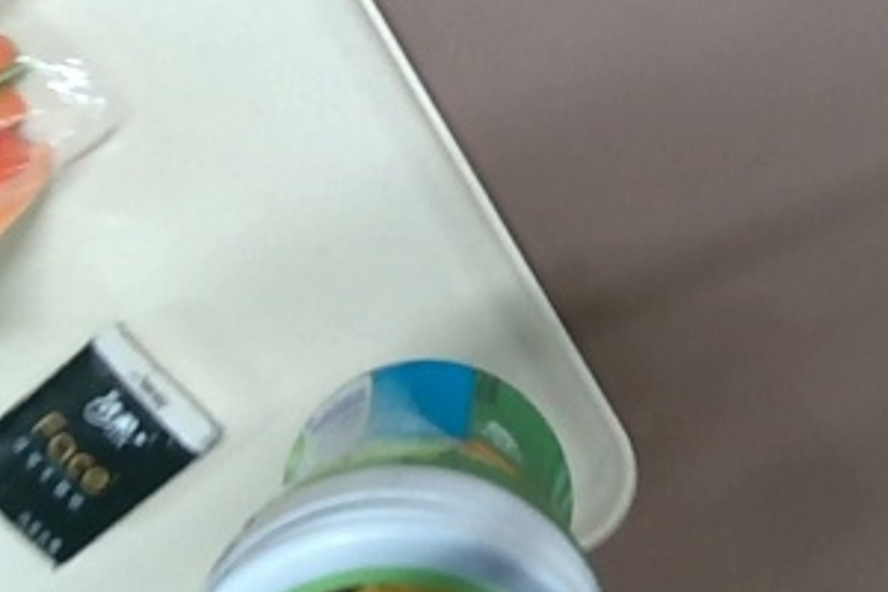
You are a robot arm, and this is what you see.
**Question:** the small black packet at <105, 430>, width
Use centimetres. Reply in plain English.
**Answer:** The small black packet at <105, 430> is approximately 5.2 centimetres in width.

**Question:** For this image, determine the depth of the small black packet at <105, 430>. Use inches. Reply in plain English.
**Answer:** Along the camera's viewing axis, the small black packet at <105, 430> is 15.3 inches out.

